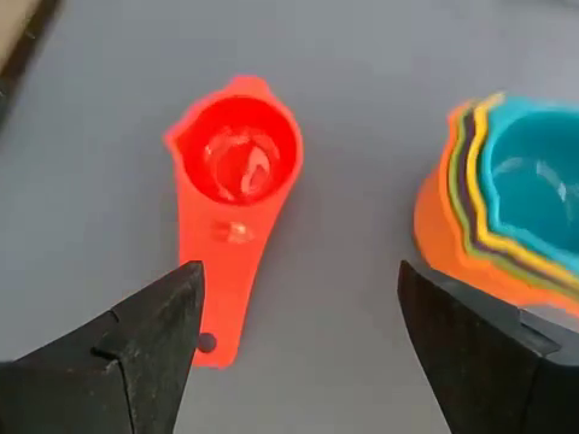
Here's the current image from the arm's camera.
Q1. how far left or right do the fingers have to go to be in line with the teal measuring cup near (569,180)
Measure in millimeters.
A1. 112 millimeters right.

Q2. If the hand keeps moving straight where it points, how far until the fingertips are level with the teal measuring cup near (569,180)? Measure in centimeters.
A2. ~6.3 centimeters.

